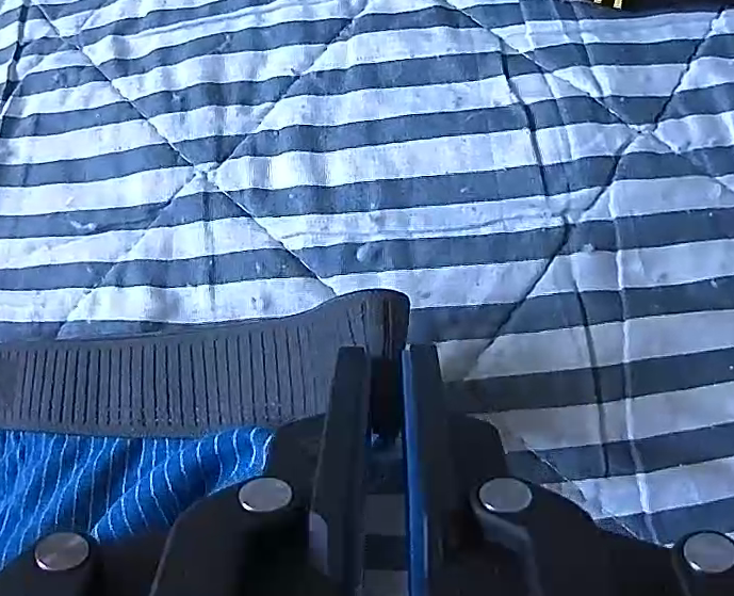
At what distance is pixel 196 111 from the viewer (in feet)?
0.733

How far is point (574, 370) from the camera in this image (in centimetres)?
17.9

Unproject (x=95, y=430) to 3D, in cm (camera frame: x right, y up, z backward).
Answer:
(-8.2, -4.2, -18.7)

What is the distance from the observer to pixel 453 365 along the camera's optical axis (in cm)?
18.6

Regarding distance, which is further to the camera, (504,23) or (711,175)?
(504,23)

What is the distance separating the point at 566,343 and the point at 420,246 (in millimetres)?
52

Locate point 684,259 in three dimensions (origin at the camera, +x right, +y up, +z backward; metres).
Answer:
(0.094, 0.009, -0.180)

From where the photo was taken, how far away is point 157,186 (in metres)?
0.219

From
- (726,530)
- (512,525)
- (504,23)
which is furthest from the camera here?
(504,23)

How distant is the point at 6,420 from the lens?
0.194m

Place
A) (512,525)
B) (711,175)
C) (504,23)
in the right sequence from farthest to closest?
(504,23)
(711,175)
(512,525)

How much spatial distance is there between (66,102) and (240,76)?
7.7 cm

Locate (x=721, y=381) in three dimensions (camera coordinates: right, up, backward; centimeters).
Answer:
(10.1, -2.7, -16.9)

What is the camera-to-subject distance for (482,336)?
186mm

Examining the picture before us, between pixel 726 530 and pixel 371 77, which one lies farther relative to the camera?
pixel 371 77

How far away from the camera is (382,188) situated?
0.203m

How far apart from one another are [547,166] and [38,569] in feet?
0.573

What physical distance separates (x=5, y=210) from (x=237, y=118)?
0.103 m

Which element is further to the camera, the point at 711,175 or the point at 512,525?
the point at 711,175

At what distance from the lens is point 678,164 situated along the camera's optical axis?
0.186m

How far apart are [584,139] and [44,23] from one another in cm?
23.5

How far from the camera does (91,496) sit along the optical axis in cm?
18.2

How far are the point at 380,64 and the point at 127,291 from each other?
0.378 ft
